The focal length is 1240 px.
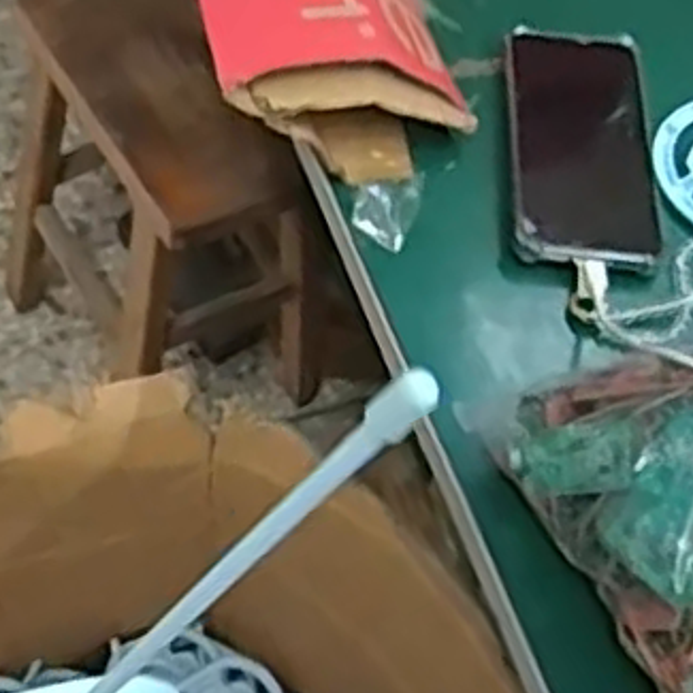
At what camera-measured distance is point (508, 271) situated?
2.127 feet

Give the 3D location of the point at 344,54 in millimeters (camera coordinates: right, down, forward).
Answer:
(-1, -147, 627)

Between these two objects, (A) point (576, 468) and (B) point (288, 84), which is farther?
(B) point (288, 84)

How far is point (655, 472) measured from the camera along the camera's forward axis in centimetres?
50.8

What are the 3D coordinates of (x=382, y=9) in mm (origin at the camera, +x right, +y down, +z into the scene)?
(19, -180, 666)

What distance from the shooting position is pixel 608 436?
527 millimetres

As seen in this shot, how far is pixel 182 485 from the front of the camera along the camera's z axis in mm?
818

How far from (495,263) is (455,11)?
0.628 ft

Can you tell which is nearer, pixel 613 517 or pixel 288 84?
pixel 613 517

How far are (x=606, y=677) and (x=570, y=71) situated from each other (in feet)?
2.62

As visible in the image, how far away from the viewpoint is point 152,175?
111.2 centimetres

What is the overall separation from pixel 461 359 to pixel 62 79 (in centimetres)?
67.4

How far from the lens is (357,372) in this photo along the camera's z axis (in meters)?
1.44

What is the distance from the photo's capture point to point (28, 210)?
1342 millimetres

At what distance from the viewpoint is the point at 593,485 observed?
1.728ft

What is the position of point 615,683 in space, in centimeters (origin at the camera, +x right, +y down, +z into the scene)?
(11.4, 14.4, 54.4)

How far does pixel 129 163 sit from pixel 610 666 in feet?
2.36

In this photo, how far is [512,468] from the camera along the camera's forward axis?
0.55 m

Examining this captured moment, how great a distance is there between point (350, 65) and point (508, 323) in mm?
151

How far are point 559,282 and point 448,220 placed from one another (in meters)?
0.07
